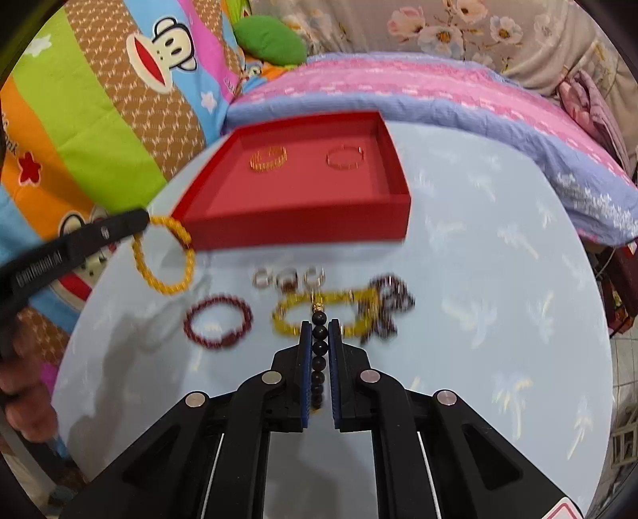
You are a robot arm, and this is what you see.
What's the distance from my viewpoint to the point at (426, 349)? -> 16.4 centimeters.
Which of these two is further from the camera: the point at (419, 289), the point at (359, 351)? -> The point at (419, 289).
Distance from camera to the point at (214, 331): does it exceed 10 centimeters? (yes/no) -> Yes.
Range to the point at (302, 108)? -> 46.0 centimeters.
